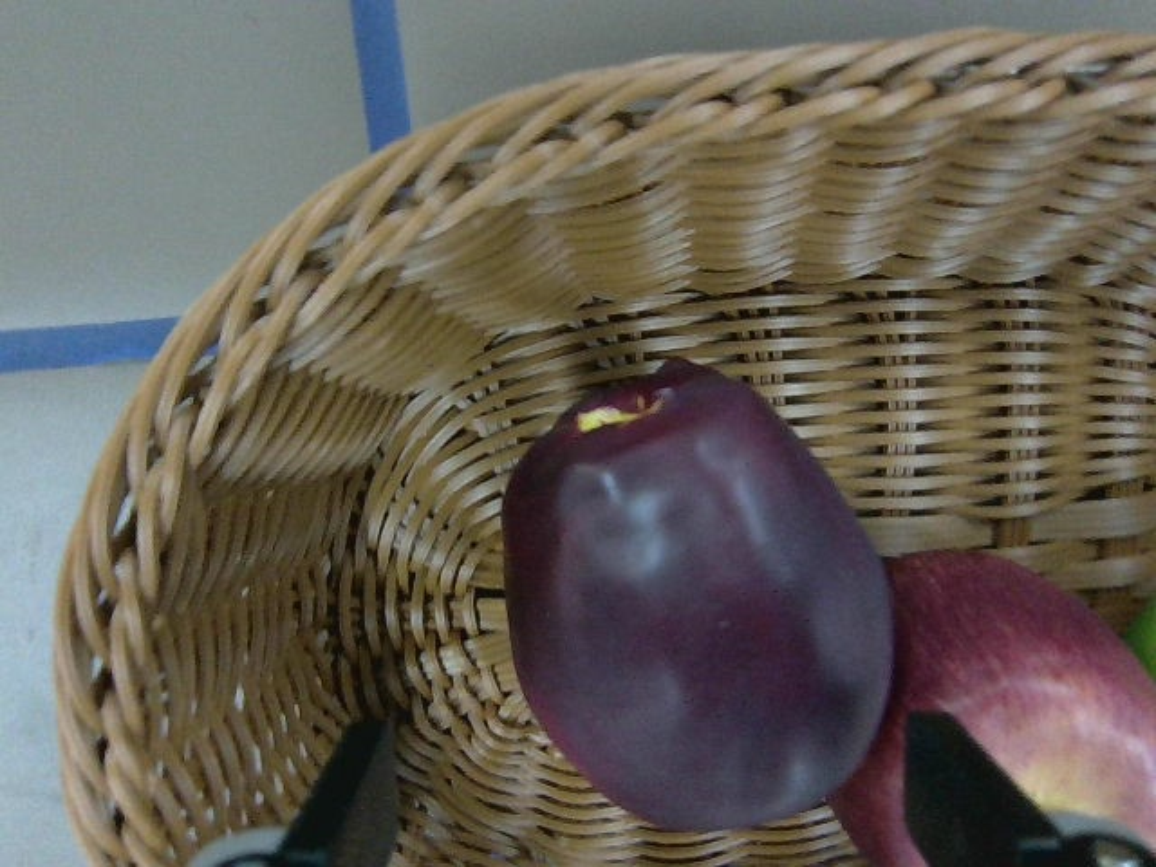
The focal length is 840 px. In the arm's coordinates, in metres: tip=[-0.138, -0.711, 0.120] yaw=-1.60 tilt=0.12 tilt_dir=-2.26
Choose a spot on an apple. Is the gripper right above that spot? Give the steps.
Apple: at (1005, 651)
Spot straight below the gripper: (643, 735)
Error right in the image ~ 0.076 m
Error up in the image ~ 0.008 m
Image right, in the arm's axes = (cos(yaw), sin(yaw)) = (cos(-1.60), sin(-1.60)) = (-0.029, -1.000)
Image up, in the arm's axes = (-sin(yaw), cos(yaw)) = (1.000, -0.029)
Move = error right * image right + error up * image up = 0.076 * (-0.029, -1.000) + 0.008 * (1.000, -0.029) = (0.006, -0.076) m
New position = tip + move = (-0.138, -0.711) + (0.006, -0.076) = (-0.132, -0.787) m
Distance to move = sqrt(0.006**2 + (-0.076)**2) = 0.076 m
Lined up (within 0.02 m)? 0.076 >= 0.02, so no
